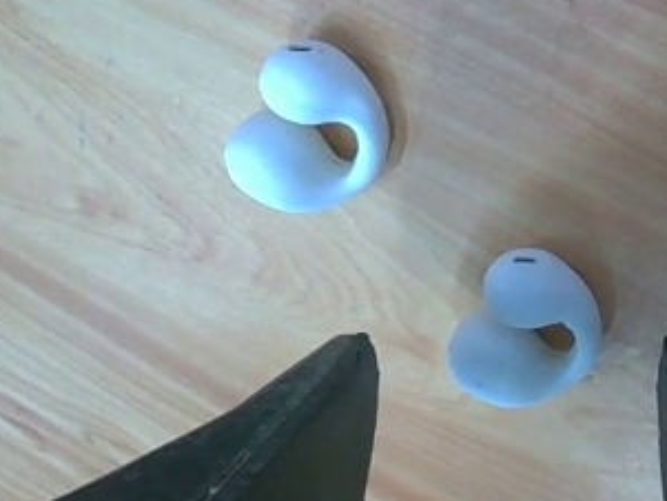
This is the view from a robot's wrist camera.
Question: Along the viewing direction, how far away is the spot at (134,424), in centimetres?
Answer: 25.3 centimetres

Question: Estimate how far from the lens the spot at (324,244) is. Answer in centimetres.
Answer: 17.5 centimetres

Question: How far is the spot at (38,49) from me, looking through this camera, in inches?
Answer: 7.4 inches

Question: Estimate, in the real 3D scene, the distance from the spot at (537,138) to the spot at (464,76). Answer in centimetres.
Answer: 1.4 centimetres

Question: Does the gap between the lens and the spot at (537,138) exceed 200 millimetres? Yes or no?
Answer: no

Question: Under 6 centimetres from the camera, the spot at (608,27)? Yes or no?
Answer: no

